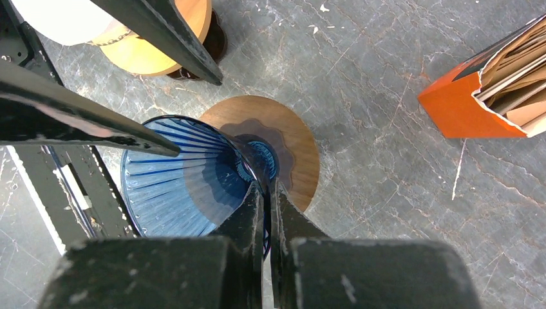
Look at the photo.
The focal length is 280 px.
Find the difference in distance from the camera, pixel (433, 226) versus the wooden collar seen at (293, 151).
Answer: approximately 12.0 centimetres
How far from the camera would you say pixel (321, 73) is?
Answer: approximately 32.0 centimetres
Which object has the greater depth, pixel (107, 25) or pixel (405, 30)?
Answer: pixel (405, 30)
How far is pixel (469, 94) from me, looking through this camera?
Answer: approximately 18.9 centimetres
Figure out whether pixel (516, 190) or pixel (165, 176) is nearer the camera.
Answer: pixel (165, 176)
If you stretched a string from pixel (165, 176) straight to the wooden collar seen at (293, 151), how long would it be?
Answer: approximately 8.2 centimetres
